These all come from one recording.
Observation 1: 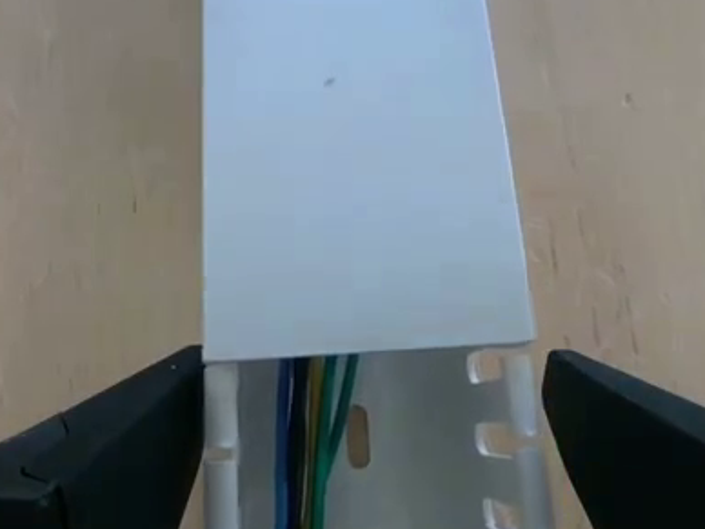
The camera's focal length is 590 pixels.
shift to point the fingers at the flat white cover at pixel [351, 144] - Left 0.6 centimetres; up 4.2 centimetres
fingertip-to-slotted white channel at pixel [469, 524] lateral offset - Right 2.0 centimetres
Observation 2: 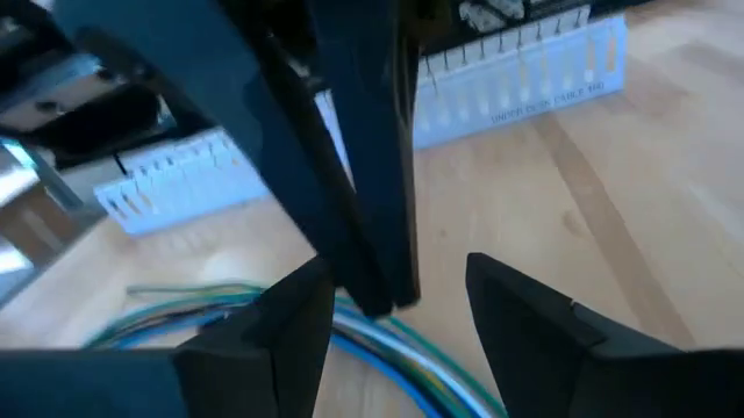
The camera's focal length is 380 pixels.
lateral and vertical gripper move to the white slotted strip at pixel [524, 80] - Right 9.3 centimetres; up 4.8 centimetres
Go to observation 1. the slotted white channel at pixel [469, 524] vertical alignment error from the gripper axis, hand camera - Down 3.7 centimetres
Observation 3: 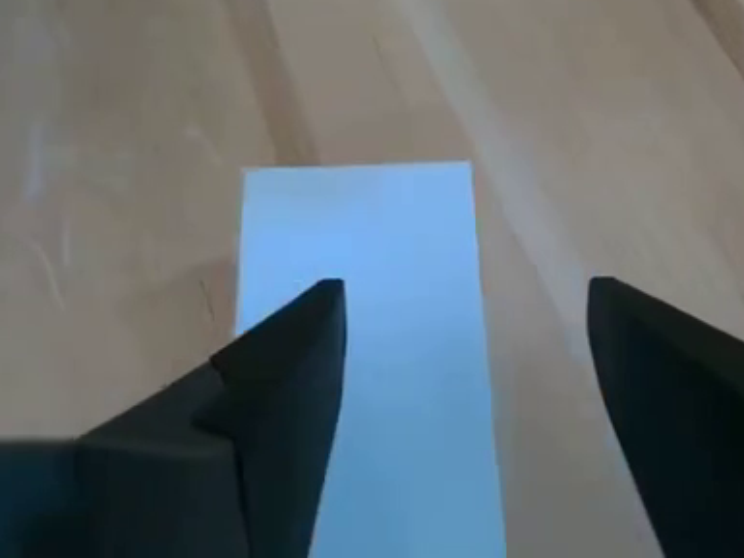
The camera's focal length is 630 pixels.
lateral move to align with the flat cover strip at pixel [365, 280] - Left 2.0 centimetres
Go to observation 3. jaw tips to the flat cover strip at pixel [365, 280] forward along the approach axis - 2.5 centimetres
